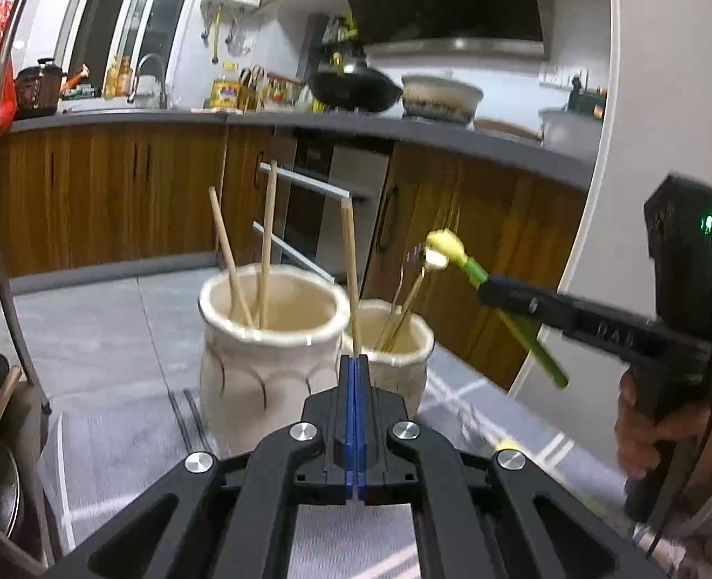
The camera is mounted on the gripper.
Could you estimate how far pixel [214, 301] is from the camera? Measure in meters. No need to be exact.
Around 0.17 m.
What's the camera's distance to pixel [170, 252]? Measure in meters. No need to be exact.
Roughly 1.42 m from the viewpoint.
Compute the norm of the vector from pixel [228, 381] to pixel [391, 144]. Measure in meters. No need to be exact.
I'd say 0.63 m.
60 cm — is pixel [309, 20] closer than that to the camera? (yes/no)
no
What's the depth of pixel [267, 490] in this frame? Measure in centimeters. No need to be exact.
6 cm, roughly.
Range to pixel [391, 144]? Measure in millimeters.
Around 654 mm.
